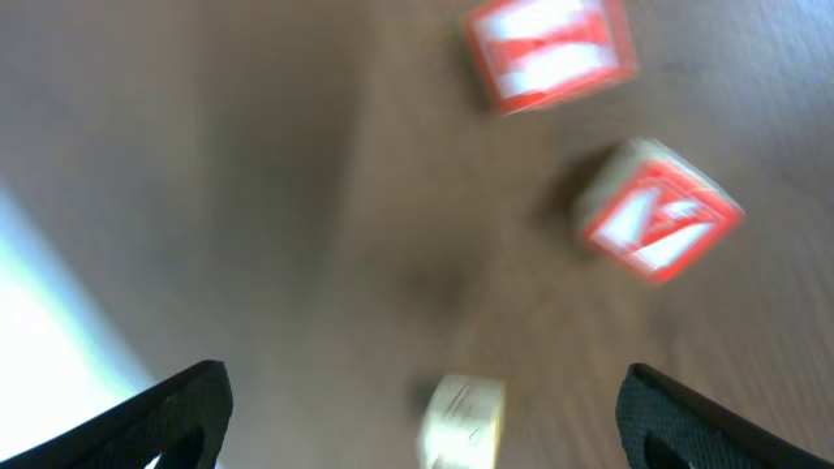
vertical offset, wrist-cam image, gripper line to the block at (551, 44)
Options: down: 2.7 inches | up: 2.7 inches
up: 2.7 inches
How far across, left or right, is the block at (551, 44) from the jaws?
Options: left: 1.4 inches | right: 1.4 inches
right: 1.4 inches
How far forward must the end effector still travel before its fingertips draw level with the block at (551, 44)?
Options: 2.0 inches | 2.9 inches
2.0 inches
